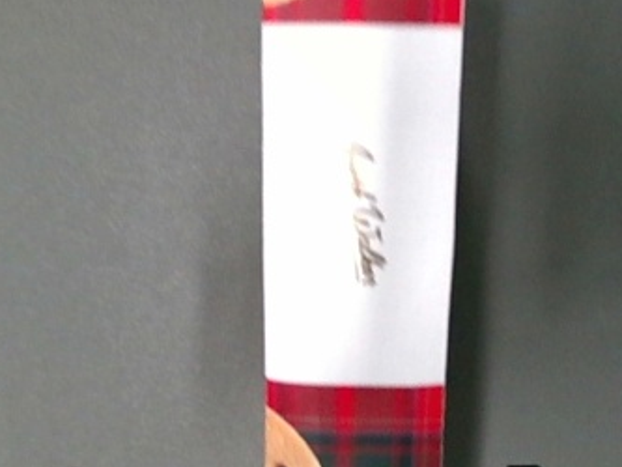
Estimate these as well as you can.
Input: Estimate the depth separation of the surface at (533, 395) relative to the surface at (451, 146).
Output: 8.9 cm
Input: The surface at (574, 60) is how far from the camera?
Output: 22.0 cm
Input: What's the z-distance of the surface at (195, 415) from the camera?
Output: 24.7 cm
